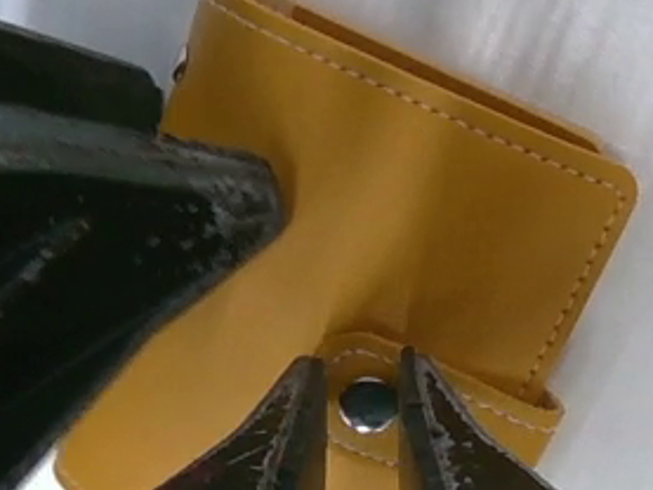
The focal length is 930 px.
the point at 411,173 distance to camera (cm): 14.2
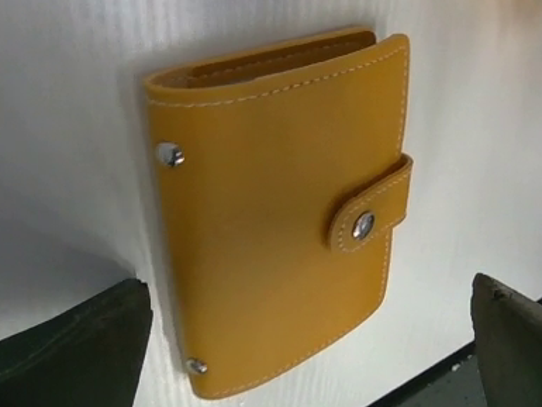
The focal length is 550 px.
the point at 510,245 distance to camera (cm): 28.5
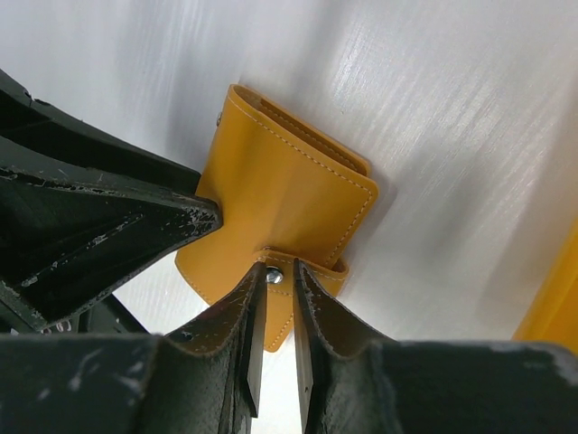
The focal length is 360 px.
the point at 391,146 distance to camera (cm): 13.2
